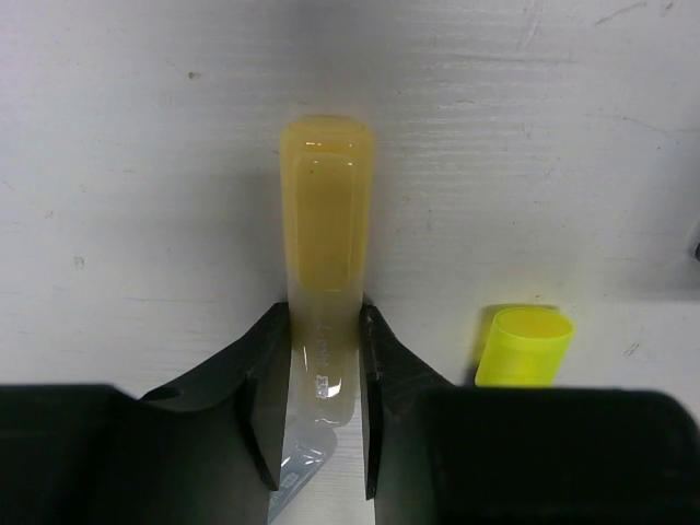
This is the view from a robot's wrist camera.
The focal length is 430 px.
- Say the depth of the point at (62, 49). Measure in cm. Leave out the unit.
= 10.4
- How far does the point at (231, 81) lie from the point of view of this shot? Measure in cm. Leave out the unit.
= 10.8
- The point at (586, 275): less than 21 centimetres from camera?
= Yes.
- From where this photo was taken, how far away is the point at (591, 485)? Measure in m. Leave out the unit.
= 0.029
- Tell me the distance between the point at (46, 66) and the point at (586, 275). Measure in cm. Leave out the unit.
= 16.7
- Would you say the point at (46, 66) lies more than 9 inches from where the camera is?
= No.
